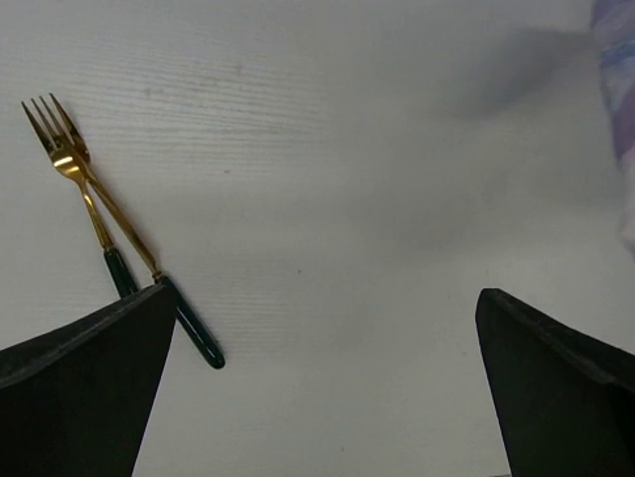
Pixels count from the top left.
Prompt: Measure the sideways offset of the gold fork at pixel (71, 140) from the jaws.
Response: left: 17.9 cm

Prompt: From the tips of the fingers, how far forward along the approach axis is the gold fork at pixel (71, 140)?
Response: 18.4 cm

